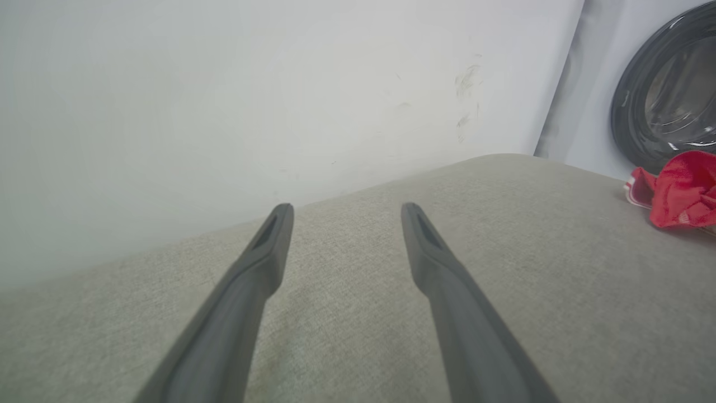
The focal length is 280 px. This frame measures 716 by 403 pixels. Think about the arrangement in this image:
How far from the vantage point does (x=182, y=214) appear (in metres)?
0.364

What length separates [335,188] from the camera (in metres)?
0.507

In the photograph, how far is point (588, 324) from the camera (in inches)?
5.98

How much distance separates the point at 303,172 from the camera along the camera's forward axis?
45.4 cm

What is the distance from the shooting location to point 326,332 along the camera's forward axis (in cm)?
14.6

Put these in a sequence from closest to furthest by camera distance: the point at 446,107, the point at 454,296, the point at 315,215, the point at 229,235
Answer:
1. the point at 454,296
2. the point at 229,235
3. the point at 315,215
4. the point at 446,107

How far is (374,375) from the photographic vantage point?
0.412 feet

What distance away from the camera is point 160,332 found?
0.145m

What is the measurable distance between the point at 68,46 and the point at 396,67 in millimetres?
429

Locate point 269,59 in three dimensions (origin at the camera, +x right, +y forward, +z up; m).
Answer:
(-0.113, 0.360, 0.175)

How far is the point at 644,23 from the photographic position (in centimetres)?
68.4

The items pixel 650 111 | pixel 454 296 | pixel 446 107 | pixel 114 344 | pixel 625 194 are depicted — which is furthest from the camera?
pixel 650 111

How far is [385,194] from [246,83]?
0.230 m

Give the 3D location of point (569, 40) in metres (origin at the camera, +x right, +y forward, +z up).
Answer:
(0.649, 0.803, 0.460)

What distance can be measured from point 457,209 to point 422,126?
0.345m

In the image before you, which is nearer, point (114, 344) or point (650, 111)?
point (114, 344)

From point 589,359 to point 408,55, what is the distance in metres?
0.491

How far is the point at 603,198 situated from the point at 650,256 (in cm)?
12.2

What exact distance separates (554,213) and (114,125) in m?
0.473

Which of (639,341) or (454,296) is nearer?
(454,296)

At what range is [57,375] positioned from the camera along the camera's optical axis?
0.120 metres

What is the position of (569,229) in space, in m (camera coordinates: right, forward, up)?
(0.196, 0.246, -0.034)

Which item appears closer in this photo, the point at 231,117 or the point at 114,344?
the point at 114,344
